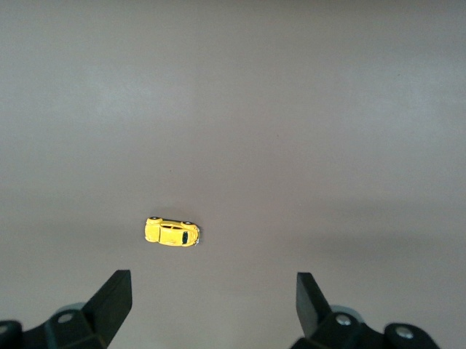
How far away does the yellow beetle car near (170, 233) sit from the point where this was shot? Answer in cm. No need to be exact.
It's roughly 53 centimeters from the lens.

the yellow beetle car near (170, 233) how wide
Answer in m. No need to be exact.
Looks like 0.05 meters.

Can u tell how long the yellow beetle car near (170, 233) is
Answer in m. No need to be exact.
It's 0.11 meters long.

